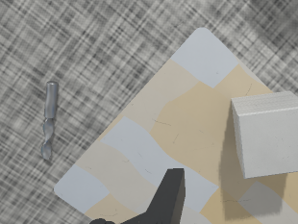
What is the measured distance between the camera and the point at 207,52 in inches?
10.94

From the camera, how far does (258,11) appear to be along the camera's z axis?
0.856ft

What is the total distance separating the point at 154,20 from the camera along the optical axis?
10.98 inches

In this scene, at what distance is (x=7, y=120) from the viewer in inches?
12.85

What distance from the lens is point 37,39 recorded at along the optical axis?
30.0 cm

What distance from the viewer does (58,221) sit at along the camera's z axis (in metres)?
0.350

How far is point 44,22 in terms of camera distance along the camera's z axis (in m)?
0.295
